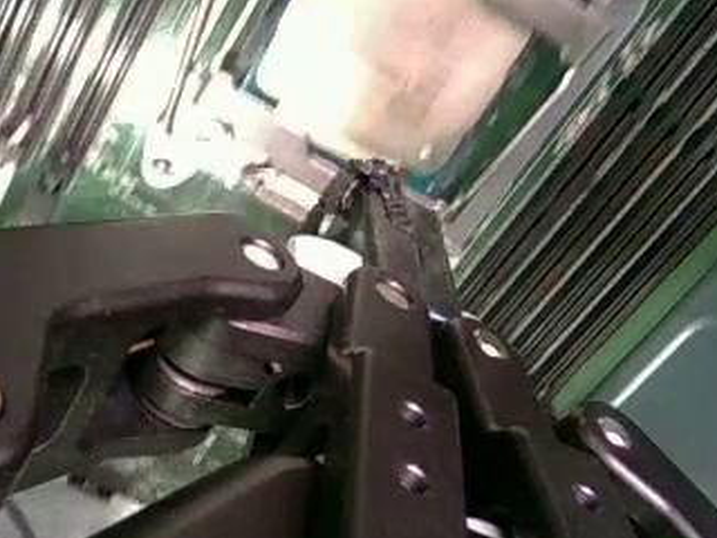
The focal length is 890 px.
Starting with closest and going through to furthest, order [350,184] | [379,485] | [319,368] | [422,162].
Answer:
[379,485]
[319,368]
[350,184]
[422,162]

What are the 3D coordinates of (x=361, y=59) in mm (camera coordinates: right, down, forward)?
(0, -41, 177)

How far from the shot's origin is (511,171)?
0.20 m

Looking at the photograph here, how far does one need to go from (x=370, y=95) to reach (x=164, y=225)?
0.262ft

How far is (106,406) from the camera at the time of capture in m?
0.11

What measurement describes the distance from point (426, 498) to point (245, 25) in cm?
12.0

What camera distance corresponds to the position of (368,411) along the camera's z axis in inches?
3.66

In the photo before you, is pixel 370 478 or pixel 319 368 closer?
pixel 370 478

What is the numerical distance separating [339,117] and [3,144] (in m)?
0.07

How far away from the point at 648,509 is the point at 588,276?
0.10 metres

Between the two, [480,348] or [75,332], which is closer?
[75,332]

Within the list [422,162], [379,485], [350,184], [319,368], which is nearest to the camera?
[379,485]

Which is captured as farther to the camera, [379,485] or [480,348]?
[480,348]

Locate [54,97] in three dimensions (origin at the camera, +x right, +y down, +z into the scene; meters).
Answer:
(-0.064, -0.036, 0.184)

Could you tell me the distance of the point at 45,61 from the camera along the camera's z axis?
18.0cm

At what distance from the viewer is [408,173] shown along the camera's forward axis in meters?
0.19

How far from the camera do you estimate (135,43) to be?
18.0 centimetres

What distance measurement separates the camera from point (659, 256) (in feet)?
0.68

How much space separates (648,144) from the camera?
19.3 centimetres

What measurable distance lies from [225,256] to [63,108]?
9.2 cm

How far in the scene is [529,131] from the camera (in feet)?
0.62

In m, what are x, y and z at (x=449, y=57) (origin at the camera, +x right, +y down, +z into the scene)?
(0.018, -0.042, 0.177)

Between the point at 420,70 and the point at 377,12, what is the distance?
14 millimetres
